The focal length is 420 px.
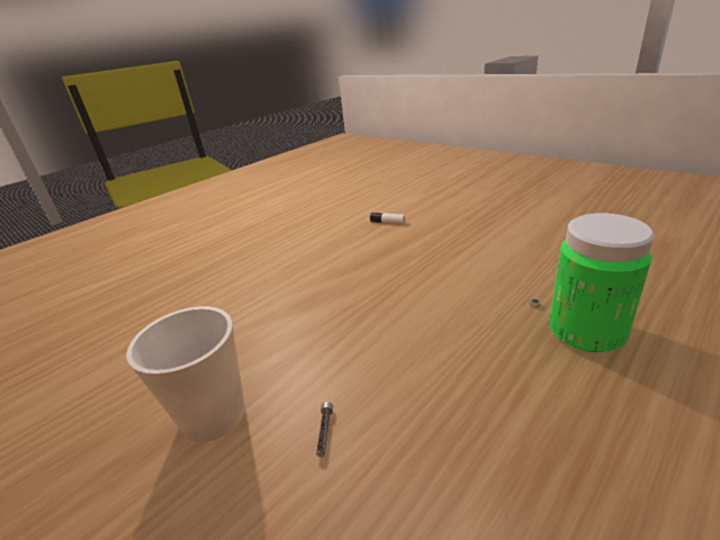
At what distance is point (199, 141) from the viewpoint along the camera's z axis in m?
1.835

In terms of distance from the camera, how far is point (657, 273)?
1.405ft

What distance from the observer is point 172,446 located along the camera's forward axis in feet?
1.007

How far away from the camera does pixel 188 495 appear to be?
27.2 cm

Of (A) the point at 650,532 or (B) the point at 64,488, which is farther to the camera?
(B) the point at 64,488

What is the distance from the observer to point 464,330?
1.261 feet

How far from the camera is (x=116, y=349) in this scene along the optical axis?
0.413 m

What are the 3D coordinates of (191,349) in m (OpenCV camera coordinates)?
(-0.131, 0.062, 0.326)

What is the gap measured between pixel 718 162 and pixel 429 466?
0.680m

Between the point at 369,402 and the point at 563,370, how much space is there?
0.510 feet

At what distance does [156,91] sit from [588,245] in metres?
1.840

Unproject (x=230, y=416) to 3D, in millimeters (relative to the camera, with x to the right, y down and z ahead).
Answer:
(-96, 108, 306)

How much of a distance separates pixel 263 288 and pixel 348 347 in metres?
0.151

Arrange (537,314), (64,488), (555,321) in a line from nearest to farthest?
(64,488) → (555,321) → (537,314)

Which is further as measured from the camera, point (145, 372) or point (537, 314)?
point (537, 314)

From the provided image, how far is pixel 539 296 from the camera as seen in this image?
41.6 cm

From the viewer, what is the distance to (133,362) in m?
0.268

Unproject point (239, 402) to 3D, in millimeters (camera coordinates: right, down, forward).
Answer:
(-91, 99, 313)

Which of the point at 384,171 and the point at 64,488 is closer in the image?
the point at 64,488

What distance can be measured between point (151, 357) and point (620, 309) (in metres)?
0.349

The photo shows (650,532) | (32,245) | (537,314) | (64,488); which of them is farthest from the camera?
(32,245)

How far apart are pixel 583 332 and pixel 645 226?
0.300 feet

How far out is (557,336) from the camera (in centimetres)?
35.5
